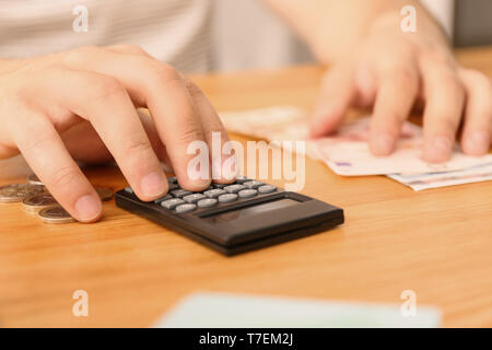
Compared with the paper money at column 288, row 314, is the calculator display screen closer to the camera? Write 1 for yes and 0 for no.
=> 0
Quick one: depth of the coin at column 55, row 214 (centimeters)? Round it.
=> The coin at column 55, row 214 sits about 45 cm away.
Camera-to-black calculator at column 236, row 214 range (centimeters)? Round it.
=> Estimated at 43 cm.
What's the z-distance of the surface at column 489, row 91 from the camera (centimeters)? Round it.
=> About 61 cm from the camera.
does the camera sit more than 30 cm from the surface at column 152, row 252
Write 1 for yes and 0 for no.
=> 1
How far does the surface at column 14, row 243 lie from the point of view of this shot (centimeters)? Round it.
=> I'd estimate 43 cm.
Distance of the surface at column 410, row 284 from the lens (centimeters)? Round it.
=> 38 cm, roughly.
